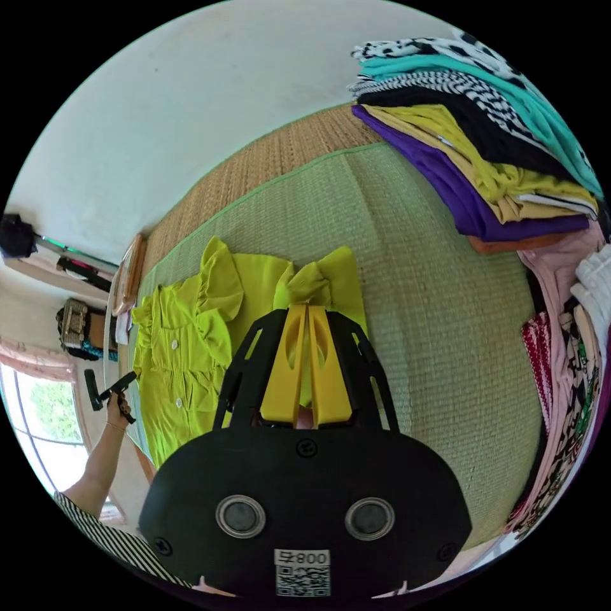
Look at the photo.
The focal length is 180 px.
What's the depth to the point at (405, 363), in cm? 16.3cm
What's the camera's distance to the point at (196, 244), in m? 0.376m
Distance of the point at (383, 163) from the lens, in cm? 21.0cm
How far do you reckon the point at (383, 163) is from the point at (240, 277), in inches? 11.6in
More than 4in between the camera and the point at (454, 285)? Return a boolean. True
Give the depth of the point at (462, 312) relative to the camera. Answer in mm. 146mm
